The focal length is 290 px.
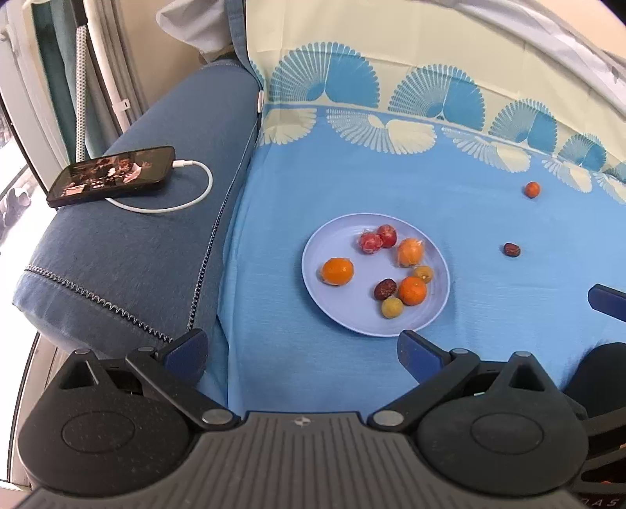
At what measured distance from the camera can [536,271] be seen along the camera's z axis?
0.376 meters

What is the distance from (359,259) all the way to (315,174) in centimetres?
21.0

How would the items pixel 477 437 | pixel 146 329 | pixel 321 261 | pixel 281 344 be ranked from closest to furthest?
pixel 477 437
pixel 146 329
pixel 281 344
pixel 321 261

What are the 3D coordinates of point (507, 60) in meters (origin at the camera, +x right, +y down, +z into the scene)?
(0.515, -0.512, 0.466)

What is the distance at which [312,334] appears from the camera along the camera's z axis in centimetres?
32.8

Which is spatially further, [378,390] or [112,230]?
[378,390]

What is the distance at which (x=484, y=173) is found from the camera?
53.1 cm

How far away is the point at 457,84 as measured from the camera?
0.545m

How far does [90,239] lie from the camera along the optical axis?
0.710 feet

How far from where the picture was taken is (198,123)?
38.0 cm

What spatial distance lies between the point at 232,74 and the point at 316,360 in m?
0.583

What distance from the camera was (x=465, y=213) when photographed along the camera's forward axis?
456 mm

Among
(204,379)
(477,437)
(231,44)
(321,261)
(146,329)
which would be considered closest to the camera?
(477,437)

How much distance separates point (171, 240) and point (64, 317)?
135 mm

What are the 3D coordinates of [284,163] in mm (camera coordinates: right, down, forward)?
(-40, -188, 540)

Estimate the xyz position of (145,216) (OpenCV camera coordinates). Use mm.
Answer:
(-158, -45, 254)

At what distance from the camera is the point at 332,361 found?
0.309m

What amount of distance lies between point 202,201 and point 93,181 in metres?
0.140

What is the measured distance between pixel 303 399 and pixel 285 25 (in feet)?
2.307

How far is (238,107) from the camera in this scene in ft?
1.586

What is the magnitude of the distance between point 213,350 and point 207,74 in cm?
55.3

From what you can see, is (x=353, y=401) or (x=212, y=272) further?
(x=212, y=272)

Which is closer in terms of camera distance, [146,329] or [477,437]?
[477,437]
